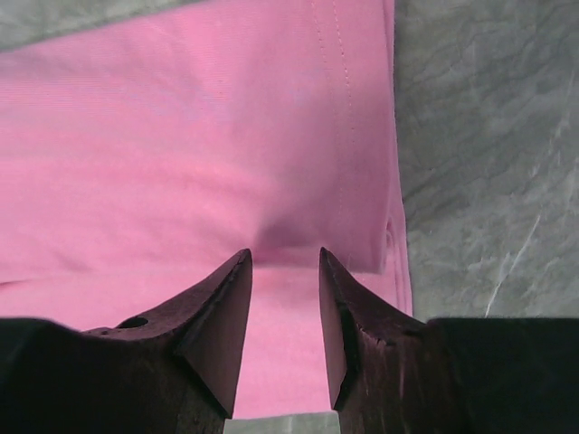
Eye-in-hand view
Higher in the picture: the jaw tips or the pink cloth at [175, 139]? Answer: the pink cloth at [175, 139]
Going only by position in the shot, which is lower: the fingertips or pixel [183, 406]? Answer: pixel [183, 406]
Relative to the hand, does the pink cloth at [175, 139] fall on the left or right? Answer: left
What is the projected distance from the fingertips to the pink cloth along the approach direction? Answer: roughly 1.3 inches
